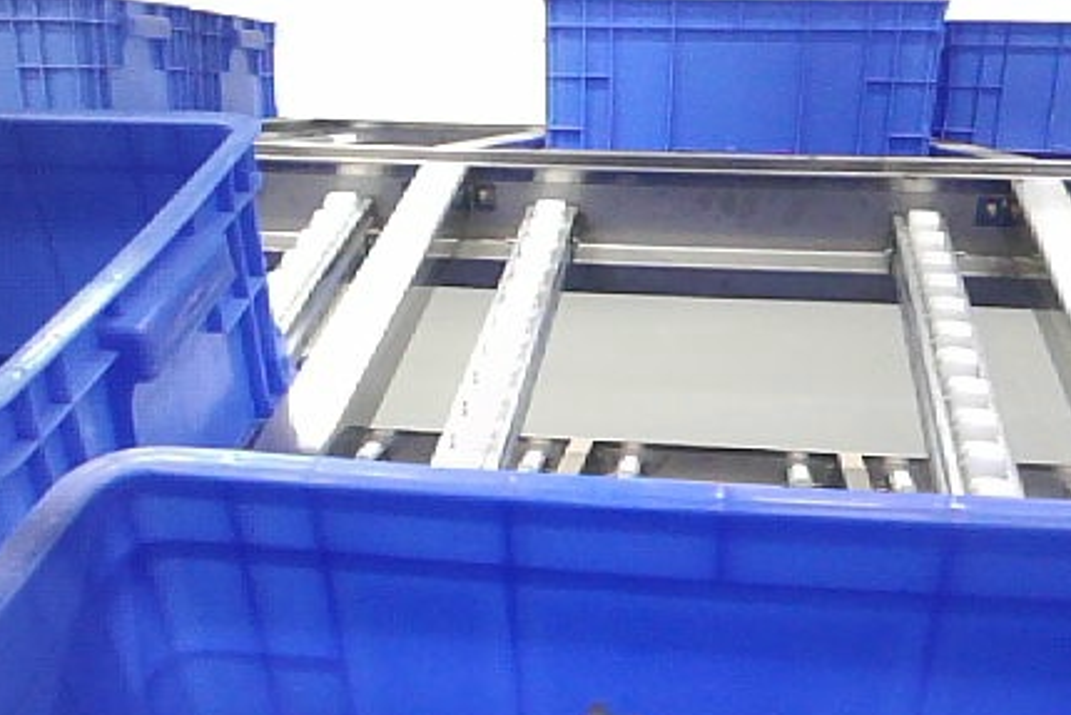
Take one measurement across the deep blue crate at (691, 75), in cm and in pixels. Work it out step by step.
Physical size ≈ 42.5 cm
Opposite edges: (548, 73), (934, 77)
Size in the image = √((934 - 548)² + (77 - 73)²) = 386 px
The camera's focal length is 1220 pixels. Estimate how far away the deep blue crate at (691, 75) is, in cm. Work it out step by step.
Distance = focal length · physical size / size in the image = 1220 · 42.5 / 386 = 134.3 cm
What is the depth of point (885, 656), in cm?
40.9
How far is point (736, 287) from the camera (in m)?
1.05
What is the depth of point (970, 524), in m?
0.38
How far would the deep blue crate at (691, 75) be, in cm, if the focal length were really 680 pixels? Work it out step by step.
Distance = focal length · physical size / size in the image = 680 · 42.5 / 386 = 74.9 cm
